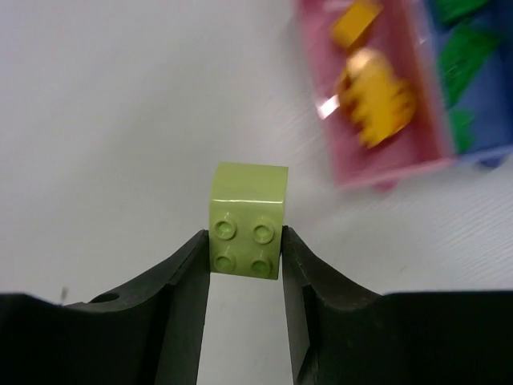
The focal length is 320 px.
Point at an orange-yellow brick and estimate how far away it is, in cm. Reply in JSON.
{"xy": [349, 30], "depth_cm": 25.0}
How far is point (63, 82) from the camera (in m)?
0.332
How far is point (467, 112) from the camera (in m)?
0.251
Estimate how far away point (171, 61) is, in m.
0.306
